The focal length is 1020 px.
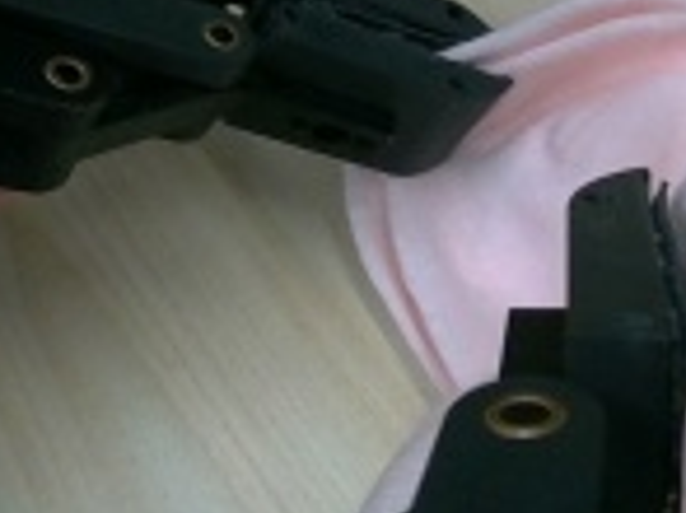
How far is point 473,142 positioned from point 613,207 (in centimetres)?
8.2

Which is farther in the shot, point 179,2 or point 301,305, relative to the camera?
point 301,305

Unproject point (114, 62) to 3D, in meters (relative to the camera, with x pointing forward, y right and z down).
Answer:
(0.139, -0.028, -0.025)

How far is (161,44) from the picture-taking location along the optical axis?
0.138 m

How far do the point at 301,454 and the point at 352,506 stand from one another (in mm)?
13

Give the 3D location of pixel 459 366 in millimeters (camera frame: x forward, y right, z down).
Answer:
(165, 19, 18)

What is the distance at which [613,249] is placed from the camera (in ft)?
0.274

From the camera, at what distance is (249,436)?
0.179 meters

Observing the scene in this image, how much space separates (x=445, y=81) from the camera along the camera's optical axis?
0.510 feet

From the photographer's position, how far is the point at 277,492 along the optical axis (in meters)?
0.174

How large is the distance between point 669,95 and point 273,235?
2.95 inches

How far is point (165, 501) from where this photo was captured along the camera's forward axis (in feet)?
0.590

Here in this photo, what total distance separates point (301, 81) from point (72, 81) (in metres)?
0.033

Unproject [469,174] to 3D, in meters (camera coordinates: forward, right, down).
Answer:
(0.172, 0.022, -0.014)

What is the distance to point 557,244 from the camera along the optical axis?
16.5 cm

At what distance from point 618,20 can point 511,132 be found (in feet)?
0.086

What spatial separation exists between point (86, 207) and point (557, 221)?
91 mm

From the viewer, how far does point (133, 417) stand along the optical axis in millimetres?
188

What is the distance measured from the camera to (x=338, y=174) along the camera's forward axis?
7.50 inches
